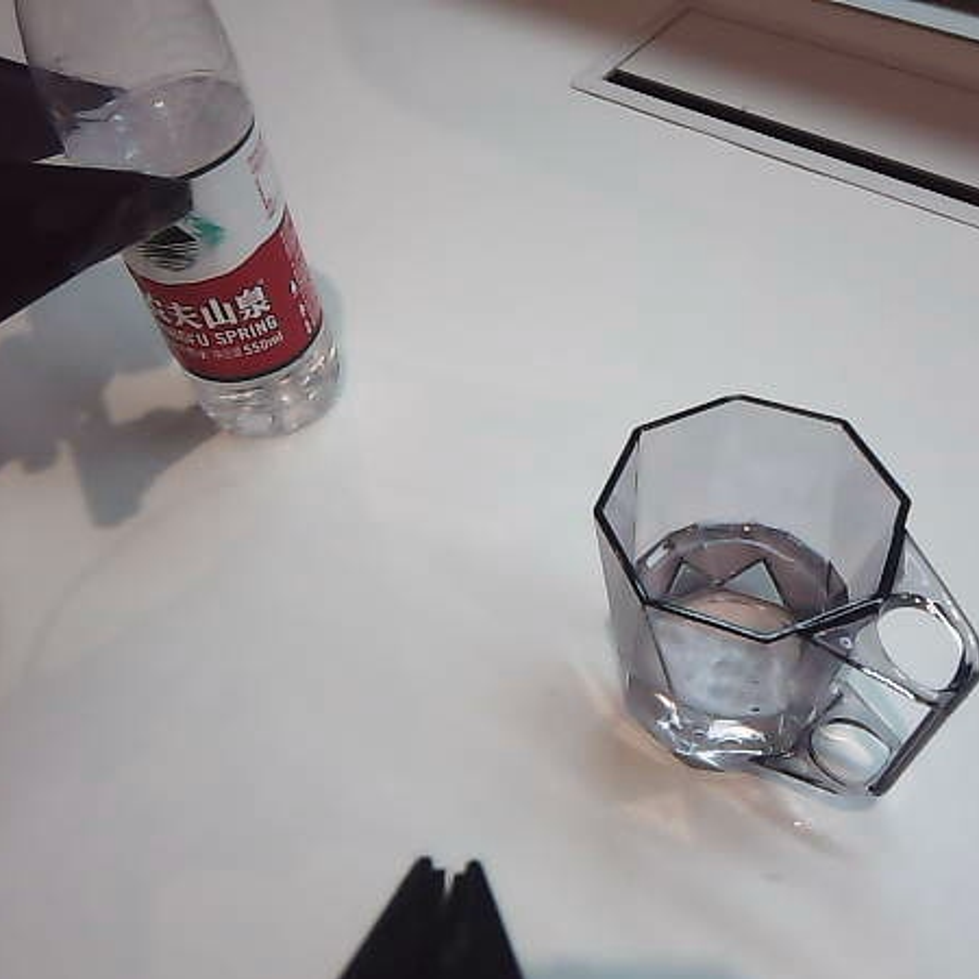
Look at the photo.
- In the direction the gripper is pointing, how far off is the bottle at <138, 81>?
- roughly 259 millimeters
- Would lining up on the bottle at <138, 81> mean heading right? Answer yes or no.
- no
